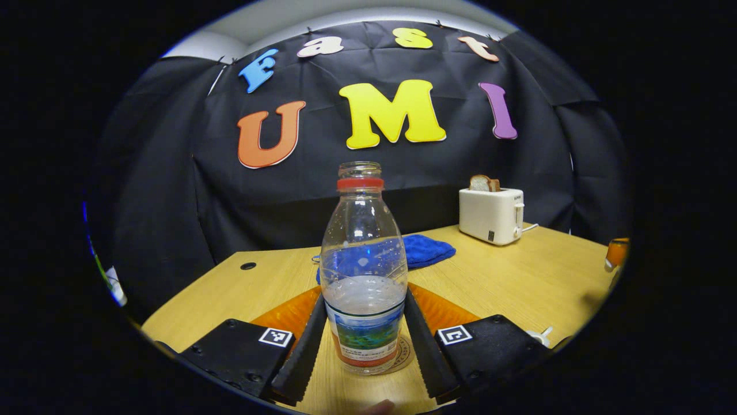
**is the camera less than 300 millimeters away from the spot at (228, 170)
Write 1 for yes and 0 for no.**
0

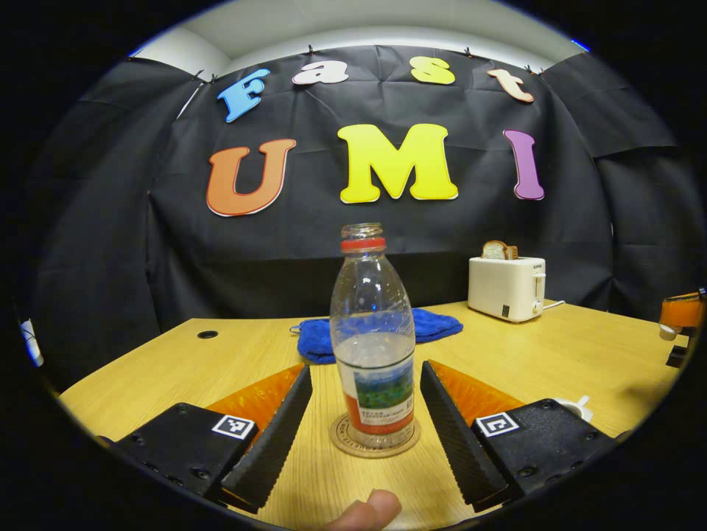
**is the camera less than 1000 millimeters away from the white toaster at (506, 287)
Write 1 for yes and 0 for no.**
1

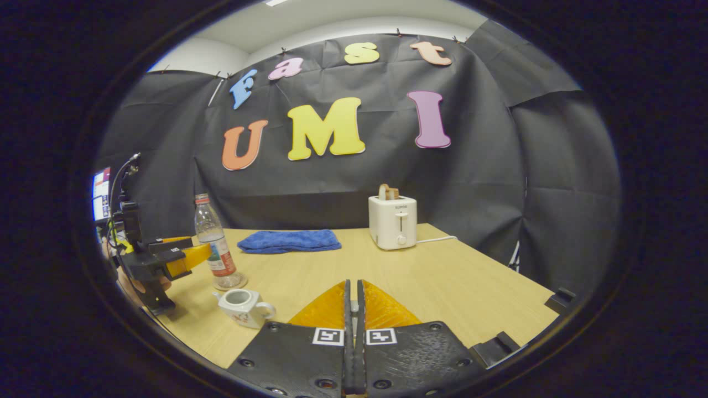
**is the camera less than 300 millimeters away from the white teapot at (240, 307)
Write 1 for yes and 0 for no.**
1

